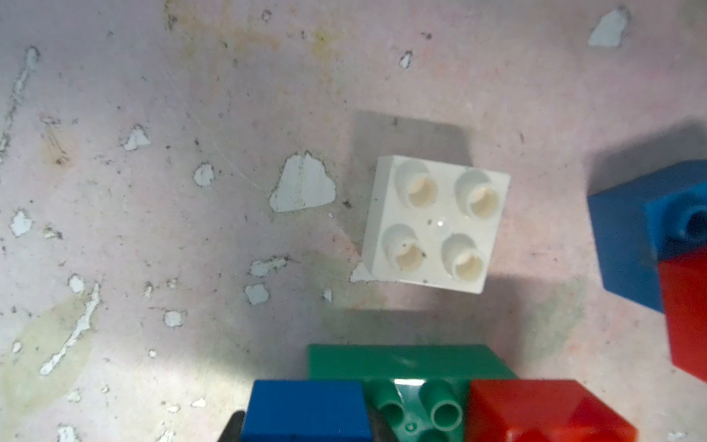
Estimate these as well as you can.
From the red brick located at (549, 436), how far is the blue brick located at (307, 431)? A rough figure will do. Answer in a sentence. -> My estimate is 56 millimetres.
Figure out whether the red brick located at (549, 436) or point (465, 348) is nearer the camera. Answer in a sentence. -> The red brick located at (549, 436) is closer.
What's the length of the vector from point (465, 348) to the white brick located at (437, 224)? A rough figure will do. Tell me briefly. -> Close to 43 millimetres.
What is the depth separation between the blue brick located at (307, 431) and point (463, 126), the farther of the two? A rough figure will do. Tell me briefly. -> Around 26 millimetres deeper.
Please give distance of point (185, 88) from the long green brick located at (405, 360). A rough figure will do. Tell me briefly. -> Just about 97 millimetres.
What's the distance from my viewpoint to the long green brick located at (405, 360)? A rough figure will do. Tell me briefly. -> About 101 millimetres from the camera.
